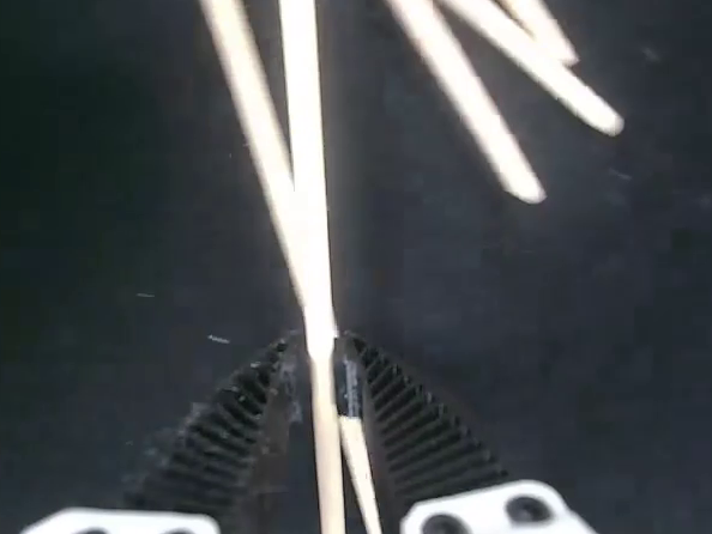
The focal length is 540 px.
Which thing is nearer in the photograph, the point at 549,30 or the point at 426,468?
the point at 426,468

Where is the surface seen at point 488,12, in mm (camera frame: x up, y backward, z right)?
(61, -130, 32)

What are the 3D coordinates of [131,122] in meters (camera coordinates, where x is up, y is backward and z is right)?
(0.033, -0.126, -0.052)

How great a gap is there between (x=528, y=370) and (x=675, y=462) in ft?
0.214

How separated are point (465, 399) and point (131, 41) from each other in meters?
0.127

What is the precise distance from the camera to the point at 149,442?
5.86 inches

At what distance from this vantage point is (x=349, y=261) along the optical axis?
14.3 centimetres

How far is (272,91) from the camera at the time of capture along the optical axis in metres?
0.128

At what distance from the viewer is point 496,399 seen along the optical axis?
0.528 feet

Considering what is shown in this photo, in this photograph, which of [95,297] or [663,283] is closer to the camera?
[95,297]

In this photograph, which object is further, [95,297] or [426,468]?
[95,297]

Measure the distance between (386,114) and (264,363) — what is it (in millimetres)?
67

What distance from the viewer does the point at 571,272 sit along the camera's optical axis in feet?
0.501

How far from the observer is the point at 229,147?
0.429 feet

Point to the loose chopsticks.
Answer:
(303, 159)

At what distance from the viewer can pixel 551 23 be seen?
13.3cm

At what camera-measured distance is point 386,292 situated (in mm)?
147
